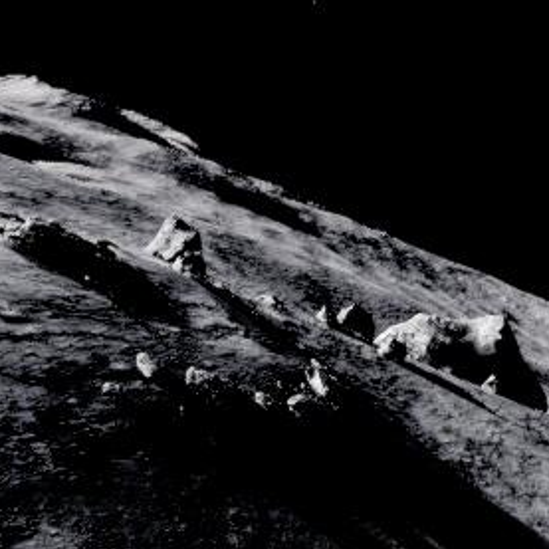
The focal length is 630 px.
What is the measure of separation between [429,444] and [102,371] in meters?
15.6

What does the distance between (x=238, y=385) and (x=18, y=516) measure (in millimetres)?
10184

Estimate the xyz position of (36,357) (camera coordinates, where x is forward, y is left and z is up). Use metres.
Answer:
(14.83, 5.89, -2.09)

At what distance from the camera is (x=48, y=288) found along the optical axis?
1894cm

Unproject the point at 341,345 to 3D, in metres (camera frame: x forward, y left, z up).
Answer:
(37.56, -3.66, -4.32)

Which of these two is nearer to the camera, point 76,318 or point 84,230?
point 76,318

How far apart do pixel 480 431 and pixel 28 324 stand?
978 inches

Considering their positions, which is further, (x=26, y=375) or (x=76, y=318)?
(x=76, y=318)

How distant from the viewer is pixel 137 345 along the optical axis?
1822 cm

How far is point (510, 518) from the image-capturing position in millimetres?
22983

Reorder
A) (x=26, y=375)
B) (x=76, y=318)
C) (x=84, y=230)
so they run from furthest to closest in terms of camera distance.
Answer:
(x=84, y=230), (x=76, y=318), (x=26, y=375)

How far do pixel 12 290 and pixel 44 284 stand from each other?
1.65 m

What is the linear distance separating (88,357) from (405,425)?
15.8 meters

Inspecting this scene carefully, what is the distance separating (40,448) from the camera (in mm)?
11563

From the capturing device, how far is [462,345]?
58.0m

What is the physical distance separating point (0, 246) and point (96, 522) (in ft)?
42.7

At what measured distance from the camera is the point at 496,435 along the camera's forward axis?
34150mm

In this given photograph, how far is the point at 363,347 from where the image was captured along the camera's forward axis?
40.2m

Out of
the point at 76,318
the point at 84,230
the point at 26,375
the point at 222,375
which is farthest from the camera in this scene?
the point at 84,230

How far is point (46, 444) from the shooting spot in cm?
1180

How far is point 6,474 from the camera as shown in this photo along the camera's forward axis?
1025 cm

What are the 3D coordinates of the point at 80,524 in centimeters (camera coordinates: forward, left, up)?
(1027, 336, -436)
